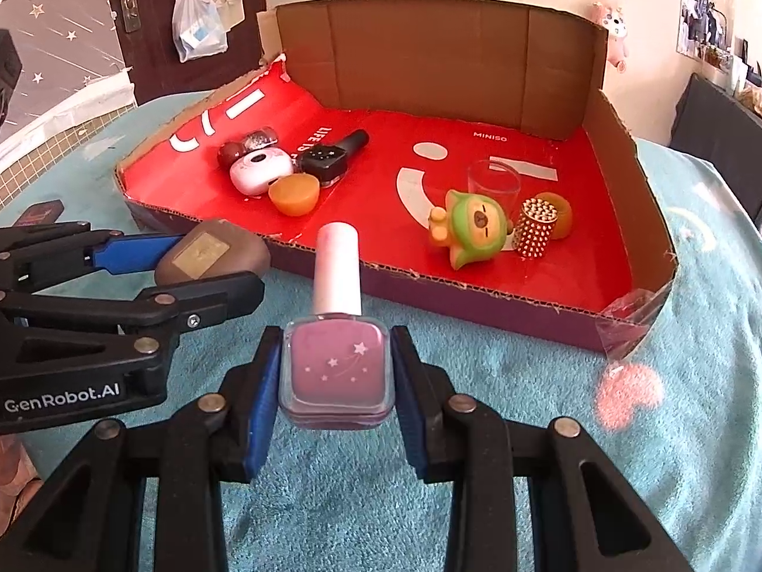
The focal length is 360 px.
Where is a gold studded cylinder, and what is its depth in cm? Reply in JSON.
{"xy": [536, 220], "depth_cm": 19.0}
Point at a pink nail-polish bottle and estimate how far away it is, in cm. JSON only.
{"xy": [335, 384], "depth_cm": 9.9}
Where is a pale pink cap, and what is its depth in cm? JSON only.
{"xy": [338, 241], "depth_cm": 14.0}
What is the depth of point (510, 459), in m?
0.06
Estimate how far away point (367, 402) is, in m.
0.10
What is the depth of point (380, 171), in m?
0.29
